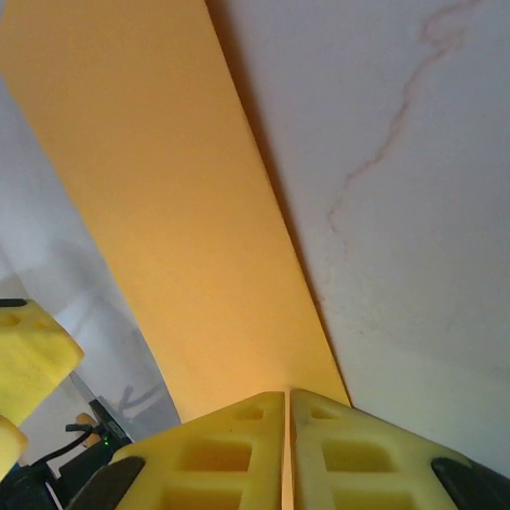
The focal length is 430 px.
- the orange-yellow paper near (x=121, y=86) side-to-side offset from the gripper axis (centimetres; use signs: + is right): -3.3
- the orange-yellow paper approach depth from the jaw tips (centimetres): 1.9
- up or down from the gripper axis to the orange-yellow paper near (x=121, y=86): up
